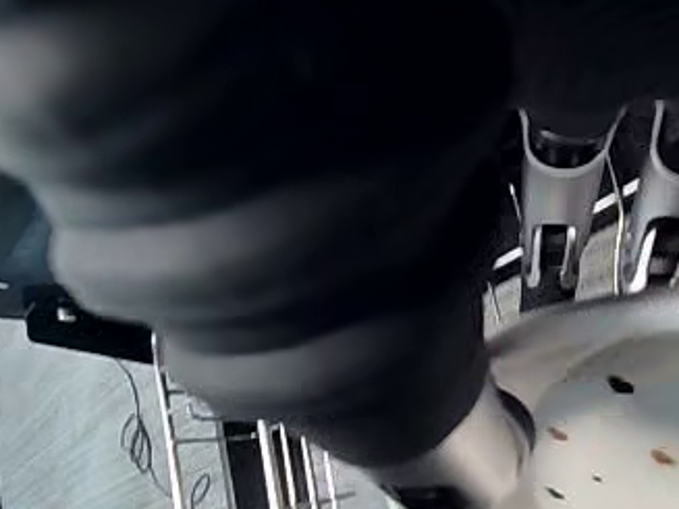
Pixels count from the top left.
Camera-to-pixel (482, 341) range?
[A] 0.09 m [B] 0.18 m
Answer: A
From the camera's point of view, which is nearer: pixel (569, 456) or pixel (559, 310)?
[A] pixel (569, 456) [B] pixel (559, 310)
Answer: B
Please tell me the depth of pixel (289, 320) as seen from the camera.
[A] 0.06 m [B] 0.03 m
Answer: A
